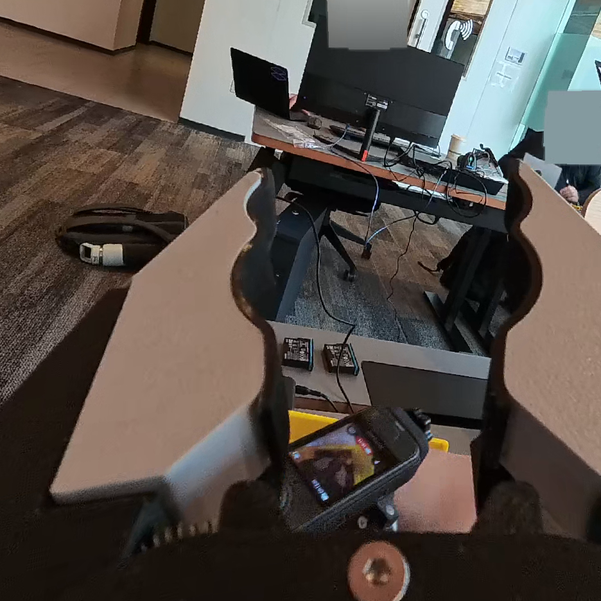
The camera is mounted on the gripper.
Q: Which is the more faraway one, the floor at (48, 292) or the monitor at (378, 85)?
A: The floor
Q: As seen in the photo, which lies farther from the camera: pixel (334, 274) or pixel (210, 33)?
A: Pixel (210, 33)
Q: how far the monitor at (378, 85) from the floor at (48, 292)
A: Approx. 1.35 m
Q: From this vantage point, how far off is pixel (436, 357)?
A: Approx. 0.80 m
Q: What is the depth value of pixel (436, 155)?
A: Approx. 2.08 m
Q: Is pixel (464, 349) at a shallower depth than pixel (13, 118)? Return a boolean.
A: True
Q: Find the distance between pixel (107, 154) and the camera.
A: Approx. 3.39 m
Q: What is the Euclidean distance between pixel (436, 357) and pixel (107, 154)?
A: Approx. 3.11 m
